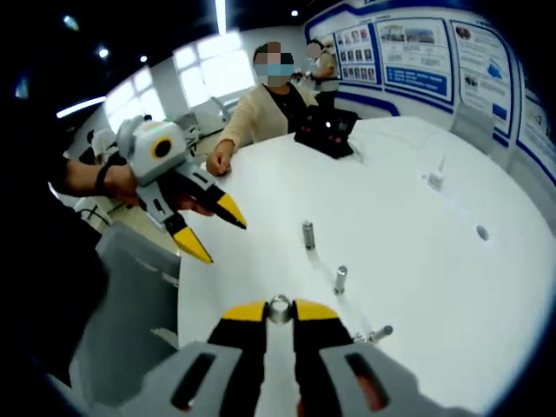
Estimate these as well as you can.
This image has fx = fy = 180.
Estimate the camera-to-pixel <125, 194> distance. 19.3 centimetres
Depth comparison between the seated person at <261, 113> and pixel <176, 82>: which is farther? pixel <176, 82>
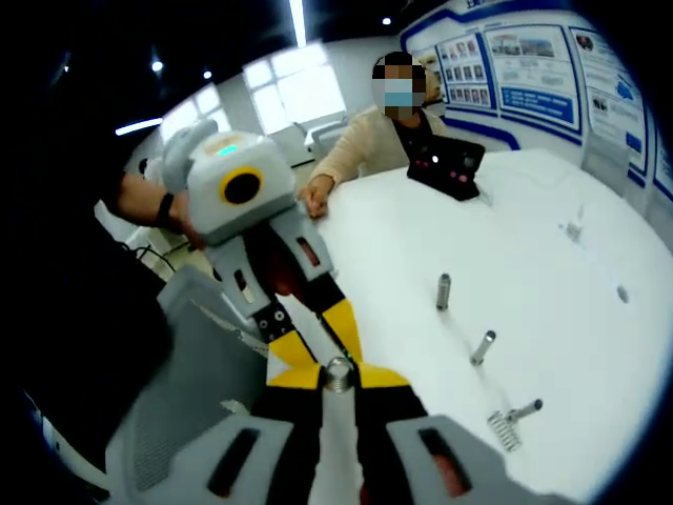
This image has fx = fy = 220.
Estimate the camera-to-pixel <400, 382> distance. 7.9 centimetres
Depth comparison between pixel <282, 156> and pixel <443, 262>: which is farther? pixel <443, 262>
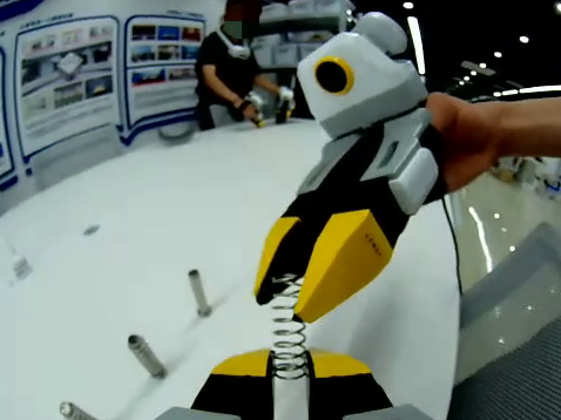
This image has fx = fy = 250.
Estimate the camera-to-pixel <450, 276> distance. 28.9 centimetres
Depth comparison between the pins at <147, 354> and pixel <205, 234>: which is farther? pixel <205, 234>
